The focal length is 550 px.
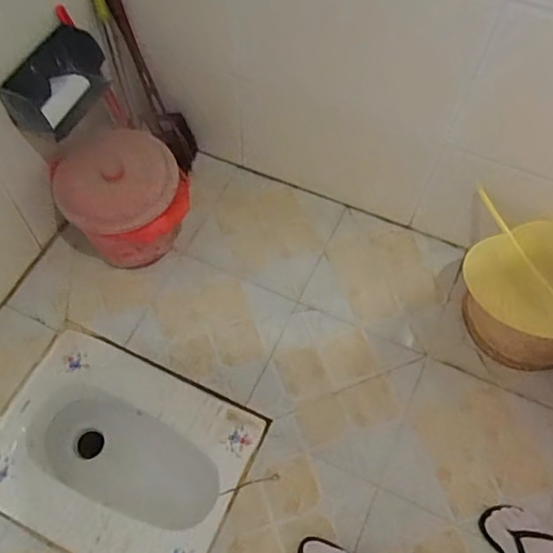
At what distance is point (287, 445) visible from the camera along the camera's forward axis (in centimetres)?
107.6

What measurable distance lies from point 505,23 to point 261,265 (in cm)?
66.0

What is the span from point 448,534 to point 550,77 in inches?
31.16

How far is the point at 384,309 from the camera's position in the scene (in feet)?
4.042

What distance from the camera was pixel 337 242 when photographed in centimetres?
130.0

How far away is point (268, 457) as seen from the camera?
1061mm

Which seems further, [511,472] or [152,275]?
[152,275]

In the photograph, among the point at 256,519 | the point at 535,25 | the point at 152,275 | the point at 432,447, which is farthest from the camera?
the point at 152,275

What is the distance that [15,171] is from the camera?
3.595ft

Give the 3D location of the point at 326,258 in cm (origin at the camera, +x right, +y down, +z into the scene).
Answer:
(11.2, -4.0, 127.6)

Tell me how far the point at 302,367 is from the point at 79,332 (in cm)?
48.9

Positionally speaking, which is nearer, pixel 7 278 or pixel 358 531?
pixel 358 531

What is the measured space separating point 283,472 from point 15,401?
1.871 feet

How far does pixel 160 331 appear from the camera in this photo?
3.861ft

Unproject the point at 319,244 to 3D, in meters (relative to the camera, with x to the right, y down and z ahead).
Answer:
(0.098, -0.074, 1.294)

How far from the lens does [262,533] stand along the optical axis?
98.0cm

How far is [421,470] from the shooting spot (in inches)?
42.00

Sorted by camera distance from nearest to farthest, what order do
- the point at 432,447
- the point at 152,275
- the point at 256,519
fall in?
the point at 256,519, the point at 432,447, the point at 152,275

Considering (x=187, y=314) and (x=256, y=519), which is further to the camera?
(x=187, y=314)

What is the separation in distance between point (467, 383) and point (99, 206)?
82.6cm

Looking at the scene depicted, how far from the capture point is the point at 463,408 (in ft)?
3.732

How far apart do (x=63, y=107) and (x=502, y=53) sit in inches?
30.29

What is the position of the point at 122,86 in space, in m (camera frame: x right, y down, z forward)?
(-0.322, -0.395, 1.145)
